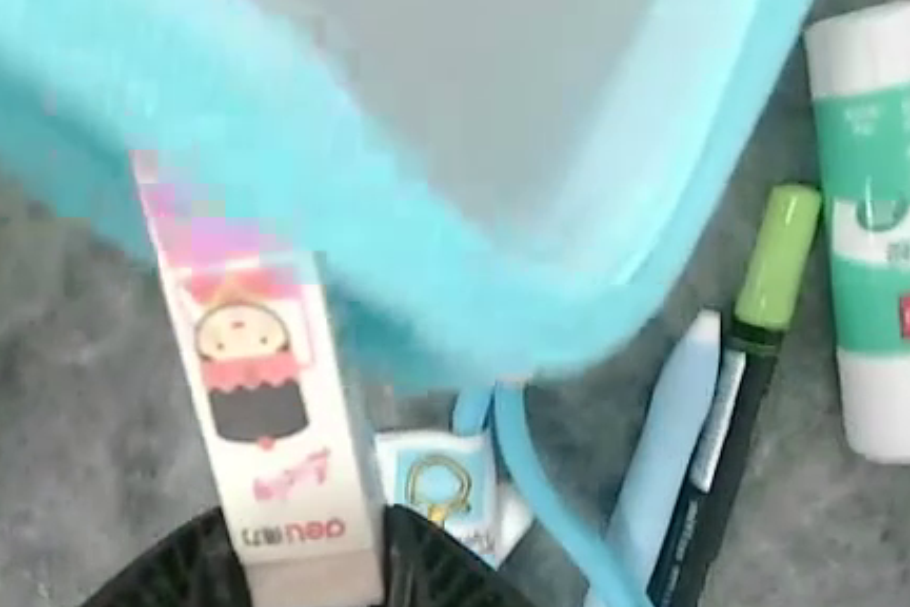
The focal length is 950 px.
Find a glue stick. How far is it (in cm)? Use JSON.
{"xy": [885, 228], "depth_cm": 16.8}
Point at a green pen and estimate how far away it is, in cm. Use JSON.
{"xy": [744, 355], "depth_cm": 18.4}
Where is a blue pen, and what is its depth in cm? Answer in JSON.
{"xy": [654, 500], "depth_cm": 19.3}
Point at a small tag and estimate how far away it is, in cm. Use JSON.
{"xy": [434, 487], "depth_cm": 18.8}
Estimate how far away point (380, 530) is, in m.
0.123
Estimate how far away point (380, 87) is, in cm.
17.3
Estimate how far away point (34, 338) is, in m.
0.187
